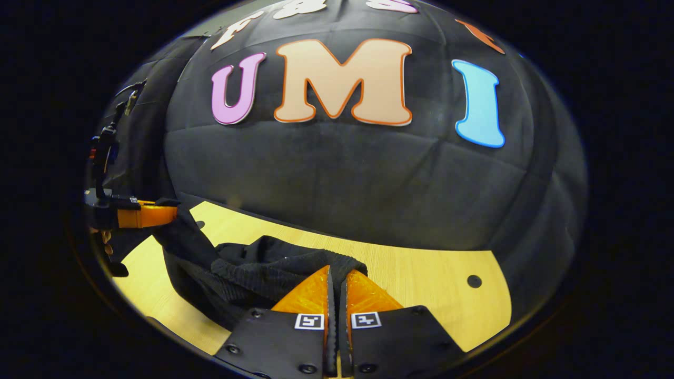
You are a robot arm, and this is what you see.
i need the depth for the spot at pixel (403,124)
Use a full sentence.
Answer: Relative to the camera, the spot at pixel (403,124) sits at a depth of 34.3 centimetres.
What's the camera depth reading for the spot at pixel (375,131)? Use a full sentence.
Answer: From the lens, the spot at pixel (375,131) is about 36.9 centimetres away.
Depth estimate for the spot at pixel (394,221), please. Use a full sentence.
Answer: Looking through the camera, the spot at pixel (394,221) is about 45.5 centimetres away.
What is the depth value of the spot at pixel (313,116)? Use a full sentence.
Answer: The image puts the spot at pixel (313,116) at a depth of 38.4 centimetres.
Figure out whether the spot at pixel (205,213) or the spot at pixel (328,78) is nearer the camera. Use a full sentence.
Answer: In this photo, of the spot at pixel (328,78) and the spot at pixel (205,213), the one closer to the camera is the spot at pixel (328,78).
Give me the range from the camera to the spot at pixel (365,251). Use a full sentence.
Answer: The depth of the spot at pixel (365,251) is 43.5 centimetres.
